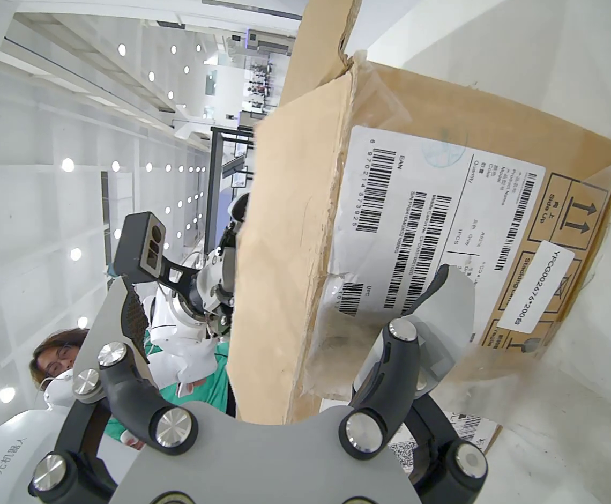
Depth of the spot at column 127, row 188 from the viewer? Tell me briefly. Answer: Maybe 4.45 m.
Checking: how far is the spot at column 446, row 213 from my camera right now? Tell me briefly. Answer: Maybe 0.12 m.
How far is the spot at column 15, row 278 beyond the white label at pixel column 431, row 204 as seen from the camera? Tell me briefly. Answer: Just about 2.51 m.
